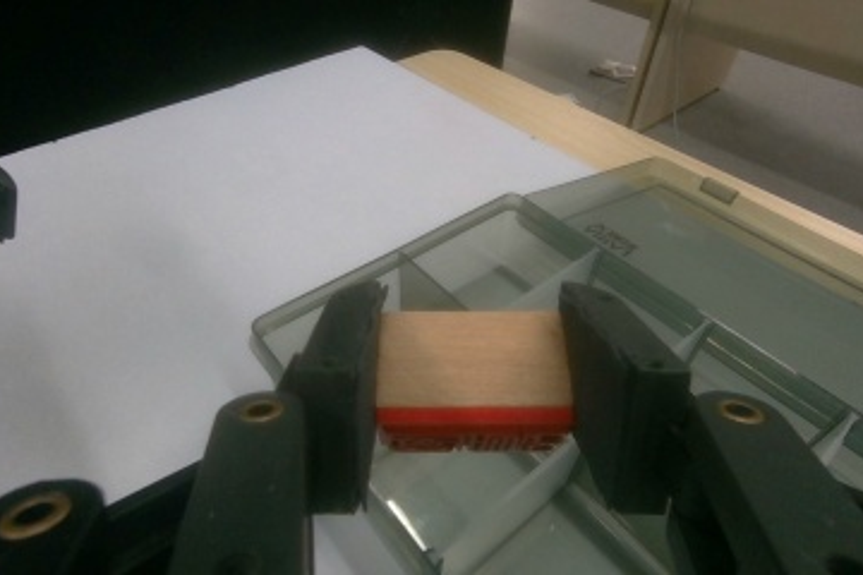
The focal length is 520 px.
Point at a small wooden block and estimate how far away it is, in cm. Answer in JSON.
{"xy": [475, 391], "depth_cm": 8.8}
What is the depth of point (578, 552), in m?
0.166
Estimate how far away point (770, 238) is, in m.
0.275
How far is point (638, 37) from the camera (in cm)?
224.9
